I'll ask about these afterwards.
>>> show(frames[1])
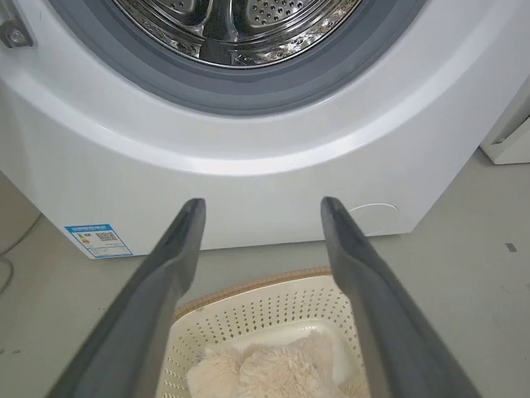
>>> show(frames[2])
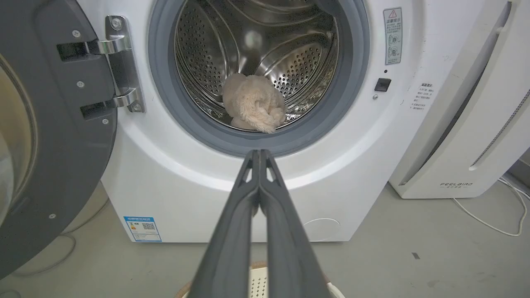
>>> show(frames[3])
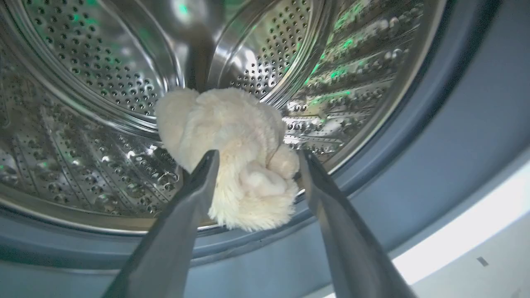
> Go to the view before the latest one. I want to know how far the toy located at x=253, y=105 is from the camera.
0.434 m.
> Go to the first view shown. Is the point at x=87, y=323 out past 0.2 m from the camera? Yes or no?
Yes.
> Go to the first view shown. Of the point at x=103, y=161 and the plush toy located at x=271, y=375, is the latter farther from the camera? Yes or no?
No.
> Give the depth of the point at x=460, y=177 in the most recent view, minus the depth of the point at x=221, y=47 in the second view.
-0.506 m.
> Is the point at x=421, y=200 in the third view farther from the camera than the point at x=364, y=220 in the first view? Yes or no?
No.
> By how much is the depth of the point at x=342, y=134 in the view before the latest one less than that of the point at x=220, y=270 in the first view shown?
0.153 m.
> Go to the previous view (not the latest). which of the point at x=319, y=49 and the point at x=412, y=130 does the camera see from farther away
The point at x=319, y=49.
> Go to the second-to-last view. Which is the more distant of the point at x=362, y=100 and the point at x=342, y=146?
The point at x=342, y=146.
